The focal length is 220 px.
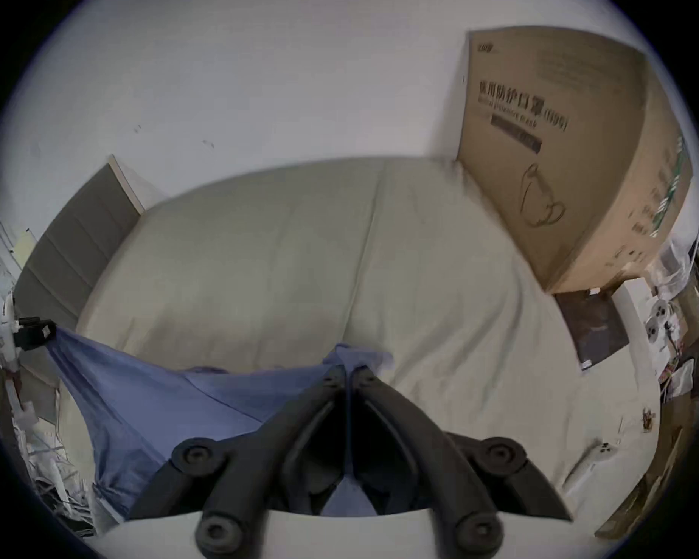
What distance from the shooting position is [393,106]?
53.7 cm

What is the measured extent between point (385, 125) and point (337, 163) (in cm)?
21.2

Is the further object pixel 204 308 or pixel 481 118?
pixel 481 118

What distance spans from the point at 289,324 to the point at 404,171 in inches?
21.23

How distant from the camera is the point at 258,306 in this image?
0.340m

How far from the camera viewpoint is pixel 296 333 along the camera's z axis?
12.08 inches

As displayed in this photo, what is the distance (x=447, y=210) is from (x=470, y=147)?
1.085 ft

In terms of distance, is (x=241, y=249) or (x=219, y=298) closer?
(x=219, y=298)

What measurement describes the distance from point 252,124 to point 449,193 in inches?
26.51

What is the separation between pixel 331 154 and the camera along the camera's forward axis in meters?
0.681

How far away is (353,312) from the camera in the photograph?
1.049 feet

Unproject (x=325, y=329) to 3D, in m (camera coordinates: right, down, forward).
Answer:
(-0.035, 0.074, 0.306)

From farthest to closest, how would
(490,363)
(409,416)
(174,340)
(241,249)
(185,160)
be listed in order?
1. (185,160)
2. (241,249)
3. (174,340)
4. (490,363)
5. (409,416)

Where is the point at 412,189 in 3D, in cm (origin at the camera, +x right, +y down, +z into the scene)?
(16.5, -23.4, 51.4)

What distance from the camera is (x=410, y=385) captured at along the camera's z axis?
248 mm

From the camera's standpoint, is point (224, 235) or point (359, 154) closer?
point (224, 235)

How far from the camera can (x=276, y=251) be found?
414 mm

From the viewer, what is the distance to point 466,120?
1.705 ft

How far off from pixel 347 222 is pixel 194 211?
55.5 cm

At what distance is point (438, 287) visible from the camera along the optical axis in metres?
0.332

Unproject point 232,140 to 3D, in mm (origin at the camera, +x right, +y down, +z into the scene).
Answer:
(-427, -509, 600)

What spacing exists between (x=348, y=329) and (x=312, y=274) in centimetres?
12.5

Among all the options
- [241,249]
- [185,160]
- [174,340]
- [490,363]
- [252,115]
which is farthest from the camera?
[185,160]
